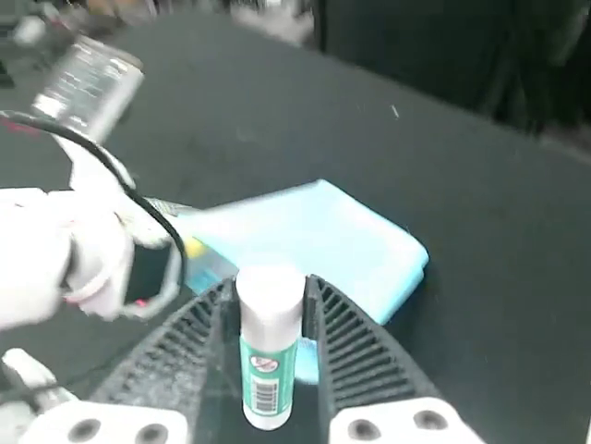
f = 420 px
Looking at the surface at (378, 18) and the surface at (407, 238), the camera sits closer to the surface at (407, 238).
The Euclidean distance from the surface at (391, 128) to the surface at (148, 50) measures 0.36 m.
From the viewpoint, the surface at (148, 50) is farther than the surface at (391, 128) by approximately 0.12 m.
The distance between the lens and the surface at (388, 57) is 0.69 m.
